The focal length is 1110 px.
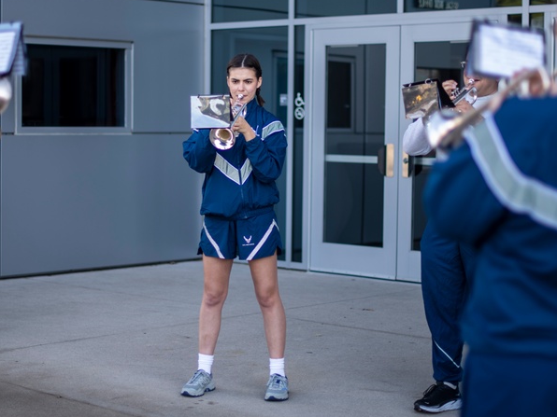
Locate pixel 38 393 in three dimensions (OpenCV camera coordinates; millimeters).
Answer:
(-1304, 1007, 6051)

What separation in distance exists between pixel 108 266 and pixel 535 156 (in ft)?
29.0

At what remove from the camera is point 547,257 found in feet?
8.24

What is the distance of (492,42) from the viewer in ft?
8.99

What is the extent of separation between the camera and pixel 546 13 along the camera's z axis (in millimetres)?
9280

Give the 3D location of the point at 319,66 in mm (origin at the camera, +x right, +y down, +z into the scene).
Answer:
(393, -1374, 10737)

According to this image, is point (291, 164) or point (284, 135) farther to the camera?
point (291, 164)

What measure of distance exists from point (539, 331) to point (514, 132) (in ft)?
1.49

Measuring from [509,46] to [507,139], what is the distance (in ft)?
1.24

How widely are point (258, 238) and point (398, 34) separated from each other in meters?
4.83

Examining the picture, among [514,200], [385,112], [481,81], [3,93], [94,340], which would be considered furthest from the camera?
[385,112]

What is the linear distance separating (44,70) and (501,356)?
27.6 feet

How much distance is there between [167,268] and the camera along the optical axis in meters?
11.2

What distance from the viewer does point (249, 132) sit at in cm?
565

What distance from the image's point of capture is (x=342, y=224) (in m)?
10.6

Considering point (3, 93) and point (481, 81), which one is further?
point (481, 81)

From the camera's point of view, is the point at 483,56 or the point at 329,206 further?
the point at 329,206

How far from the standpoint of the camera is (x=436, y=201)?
8.53ft

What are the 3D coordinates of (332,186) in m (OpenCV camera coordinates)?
(0.52, -0.22, 10.69)

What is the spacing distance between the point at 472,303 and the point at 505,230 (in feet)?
0.71

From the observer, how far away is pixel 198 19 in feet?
38.4

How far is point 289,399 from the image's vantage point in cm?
596

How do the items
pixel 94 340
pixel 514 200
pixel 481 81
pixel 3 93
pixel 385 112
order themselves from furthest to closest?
pixel 385 112 > pixel 94 340 > pixel 481 81 > pixel 3 93 > pixel 514 200
